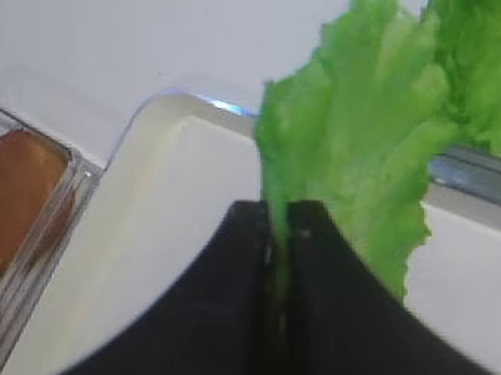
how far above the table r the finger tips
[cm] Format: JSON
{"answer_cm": 24}
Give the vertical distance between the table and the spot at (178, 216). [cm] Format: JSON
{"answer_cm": 0}
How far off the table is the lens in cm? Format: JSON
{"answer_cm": 35}
